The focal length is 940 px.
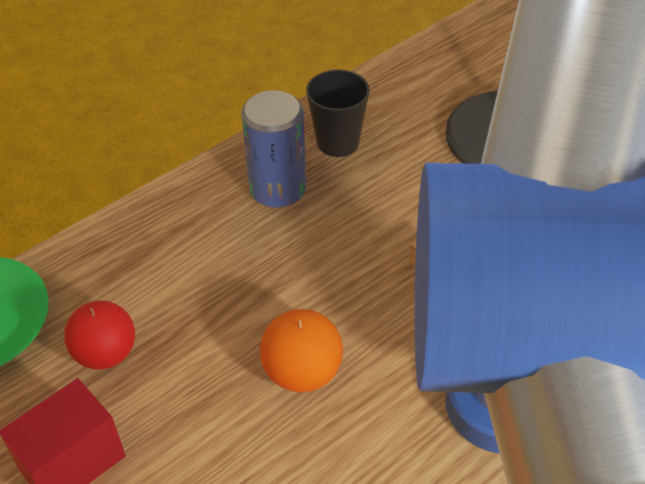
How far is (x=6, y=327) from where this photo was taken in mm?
954

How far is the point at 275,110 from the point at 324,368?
0.952 feet

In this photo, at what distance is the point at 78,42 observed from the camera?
8.818 ft

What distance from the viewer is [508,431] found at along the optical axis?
1.029ft

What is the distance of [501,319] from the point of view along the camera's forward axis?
29.1 cm

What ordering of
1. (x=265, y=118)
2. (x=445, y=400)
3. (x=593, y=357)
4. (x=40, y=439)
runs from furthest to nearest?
(x=265, y=118) → (x=445, y=400) → (x=40, y=439) → (x=593, y=357)

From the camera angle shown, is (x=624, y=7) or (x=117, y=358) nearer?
(x=624, y=7)

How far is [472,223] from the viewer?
0.294 meters

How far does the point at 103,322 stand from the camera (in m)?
0.886

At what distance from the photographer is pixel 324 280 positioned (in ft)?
3.258

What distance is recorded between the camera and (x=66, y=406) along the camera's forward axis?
0.815 meters

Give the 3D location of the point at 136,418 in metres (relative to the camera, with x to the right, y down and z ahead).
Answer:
(-0.175, 0.167, 0.885)

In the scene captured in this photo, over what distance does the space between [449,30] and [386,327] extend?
51.0 cm

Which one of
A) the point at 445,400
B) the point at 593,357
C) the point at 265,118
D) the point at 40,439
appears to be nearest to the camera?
the point at 593,357

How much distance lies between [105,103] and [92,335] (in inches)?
68.13

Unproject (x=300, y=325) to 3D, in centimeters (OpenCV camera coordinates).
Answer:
(-2.0, 7.6, 85.9)

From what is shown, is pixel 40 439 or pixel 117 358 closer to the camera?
pixel 40 439

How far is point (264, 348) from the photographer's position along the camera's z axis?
0.871 meters

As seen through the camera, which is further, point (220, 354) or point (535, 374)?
point (220, 354)

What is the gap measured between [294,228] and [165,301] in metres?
0.167

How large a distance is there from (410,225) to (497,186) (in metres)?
0.741

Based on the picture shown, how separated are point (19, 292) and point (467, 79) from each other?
613 mm

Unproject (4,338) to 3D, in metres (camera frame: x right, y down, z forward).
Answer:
(-0.320, 0.097, 0.945)
